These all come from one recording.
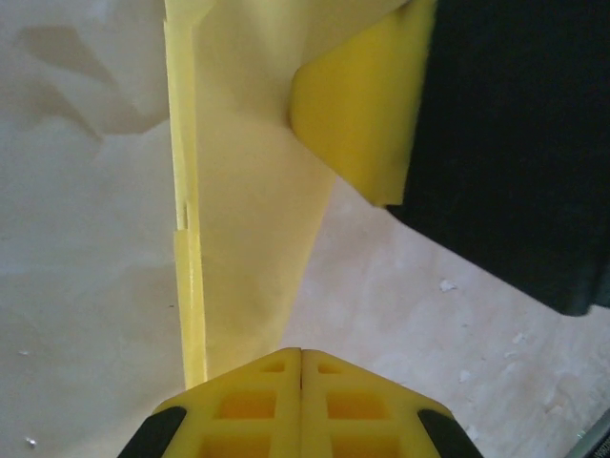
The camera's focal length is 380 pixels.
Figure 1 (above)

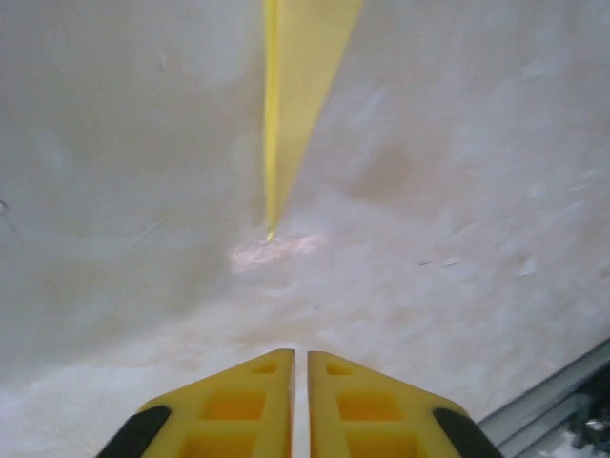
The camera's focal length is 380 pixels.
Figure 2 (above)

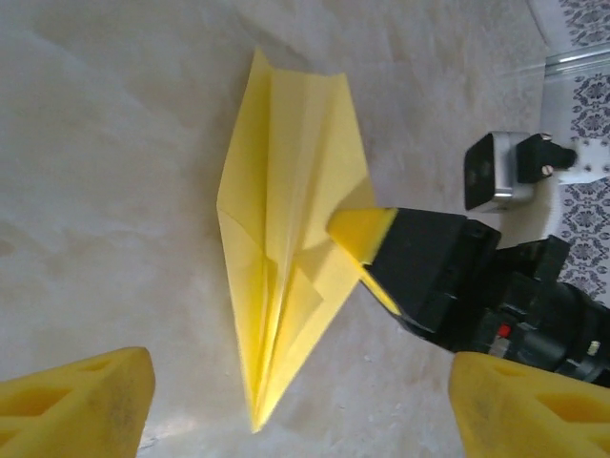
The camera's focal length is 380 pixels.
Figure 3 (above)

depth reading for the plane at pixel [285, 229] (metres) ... 0.20
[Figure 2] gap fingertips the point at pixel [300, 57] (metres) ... 0.08
